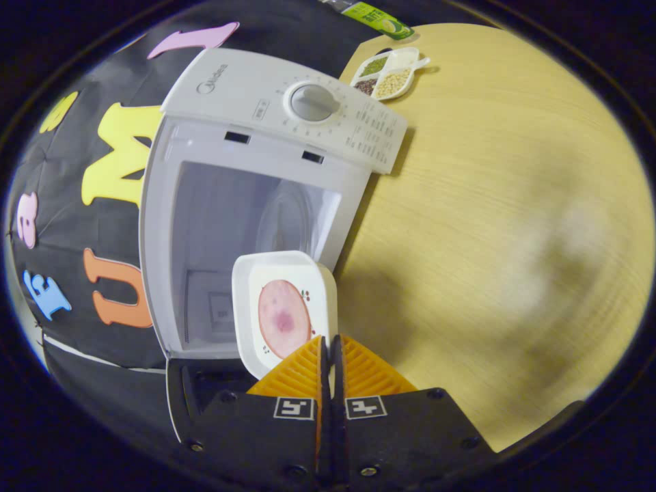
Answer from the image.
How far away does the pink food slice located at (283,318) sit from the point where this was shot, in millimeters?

197 mm.

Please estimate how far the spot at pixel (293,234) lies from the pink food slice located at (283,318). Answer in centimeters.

~17.5 cm

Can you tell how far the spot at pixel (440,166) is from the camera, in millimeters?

Looks like 190 mm.

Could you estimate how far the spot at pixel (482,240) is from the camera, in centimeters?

15.2 cm, roughly.

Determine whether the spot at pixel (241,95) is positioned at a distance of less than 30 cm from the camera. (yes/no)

Yes

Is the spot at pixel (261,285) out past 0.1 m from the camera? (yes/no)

Yes

